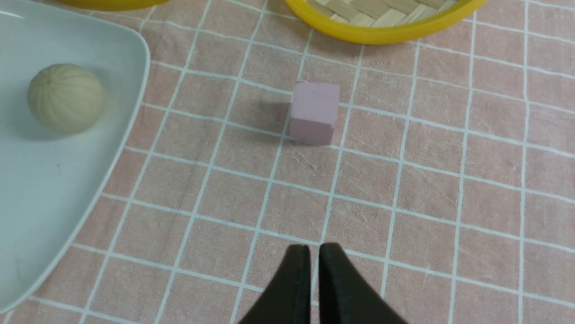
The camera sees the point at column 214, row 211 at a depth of 31 cm.
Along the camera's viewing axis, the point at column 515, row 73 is 37 cm out.
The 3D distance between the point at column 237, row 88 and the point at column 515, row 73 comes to 25 cm.
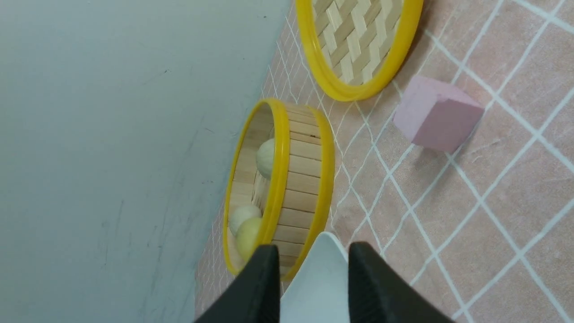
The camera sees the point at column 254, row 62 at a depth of 83 cm.
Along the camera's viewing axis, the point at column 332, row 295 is 37 cm out.
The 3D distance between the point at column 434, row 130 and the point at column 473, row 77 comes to 5 cm.
